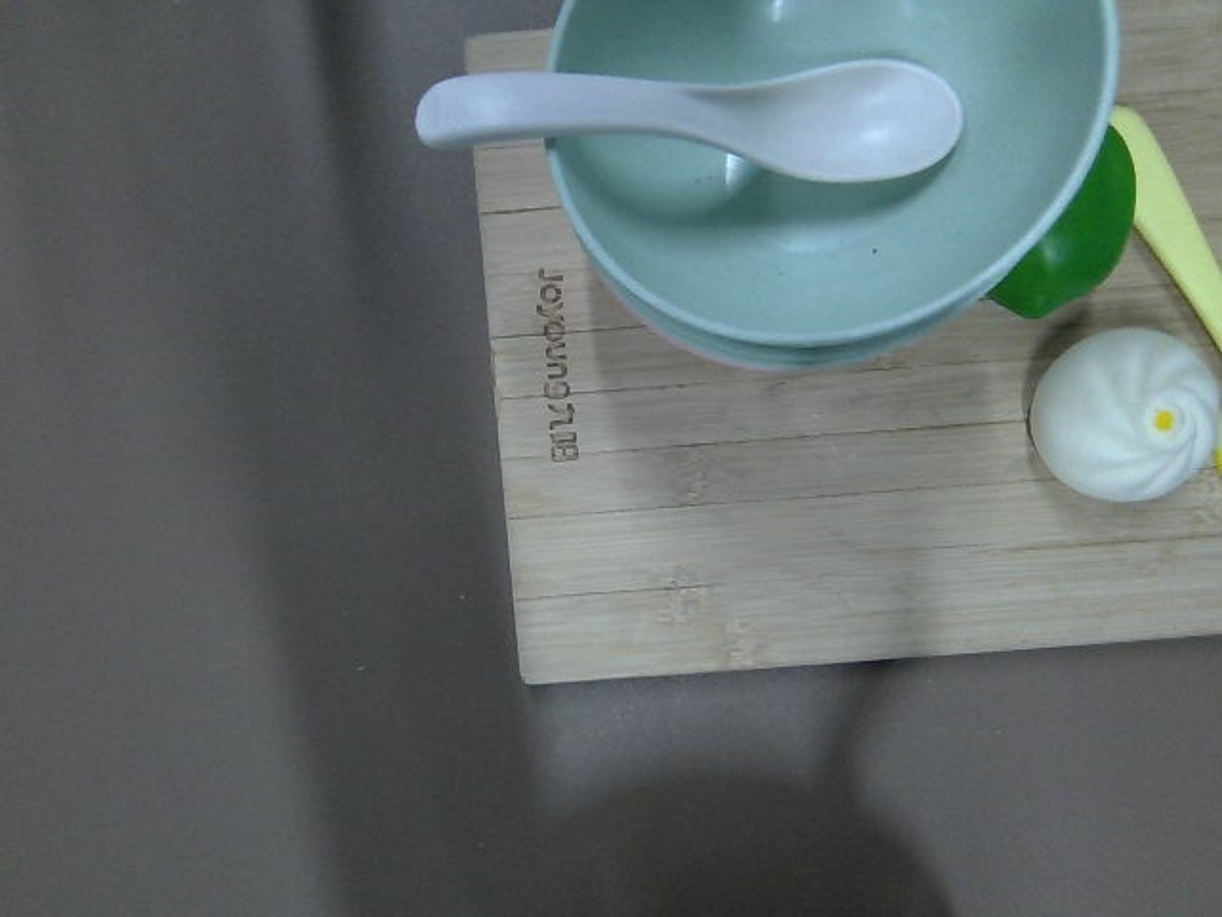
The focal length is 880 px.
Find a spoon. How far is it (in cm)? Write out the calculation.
Location: (860, 119)
Opposite edges: (421, 136), (961, 117)
Span in the image = sqrt((961 - 421)**2 + (136 - 117)**2) = 540 px
Actual span ~ 14.7 cm
Depth = focal length * actual span / span in the image = 880 * 14.7 / 540 = 24.0 cm
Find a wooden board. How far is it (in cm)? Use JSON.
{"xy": [736, 516], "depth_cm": 32.7}
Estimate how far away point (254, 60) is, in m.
0.334
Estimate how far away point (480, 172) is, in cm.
32.0
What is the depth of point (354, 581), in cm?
34.9
